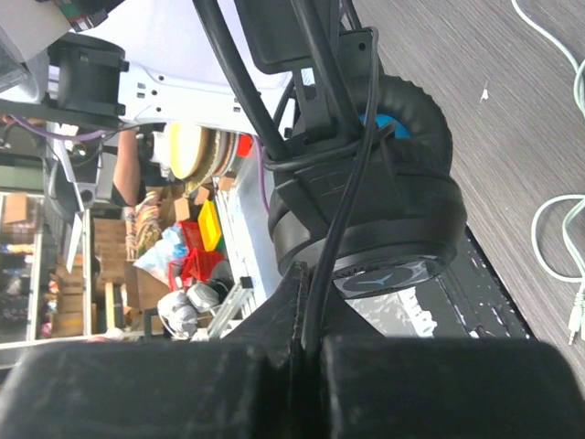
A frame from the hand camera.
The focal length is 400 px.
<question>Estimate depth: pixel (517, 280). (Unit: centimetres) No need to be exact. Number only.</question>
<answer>38</answer>
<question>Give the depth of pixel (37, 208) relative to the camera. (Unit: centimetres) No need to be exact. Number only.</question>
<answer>374</answer>
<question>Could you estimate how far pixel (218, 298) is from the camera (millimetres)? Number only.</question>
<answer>1474</answer>
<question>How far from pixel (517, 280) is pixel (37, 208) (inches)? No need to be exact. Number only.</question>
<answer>166</answer>
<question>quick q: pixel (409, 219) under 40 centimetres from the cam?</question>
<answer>yes</answer>
